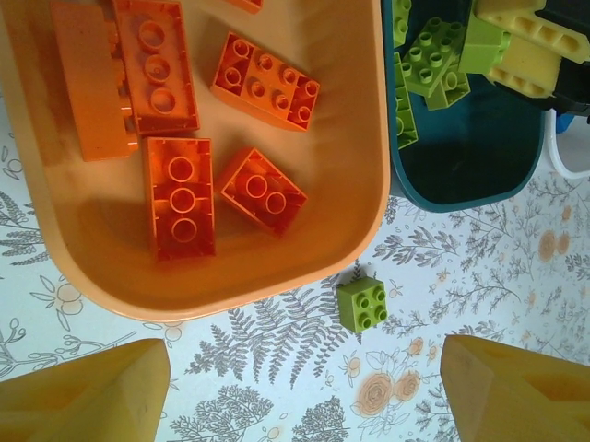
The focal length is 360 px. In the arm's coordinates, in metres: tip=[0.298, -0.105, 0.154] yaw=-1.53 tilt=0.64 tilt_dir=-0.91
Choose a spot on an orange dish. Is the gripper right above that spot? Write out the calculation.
Orange dish: pixel (359, 184)
Going straight down, the gripper lands at: (202, 277)
Offset right in the image ≈ 0.093 m
Offset up in the image ≈ 0.044 m
Image right, in the arm's axes = (cos(yaw), sin(yaw)) = (cos(-1.53), sin(-1.53)) = (0.041, -0.999)
Image up, in the arm's axes = (-sin(yaw), cos(yaw)) = (0.999, 0.041)
Move = offset right × image right + offset up × image up = 0.093 × (0.041, -0.999) + 0.044 × (0.999, 0.041) = (0.048, -0.091) m
Target = tip + move = (0.298, -0.105) + (0.048, -0.091) = (0.346, -0.196) m
Length of the move = √(0.048² + (-0.091)²) = 0.103 m
Lined up (within 0.02 m)? 0.103 ≥ 0.02, so no
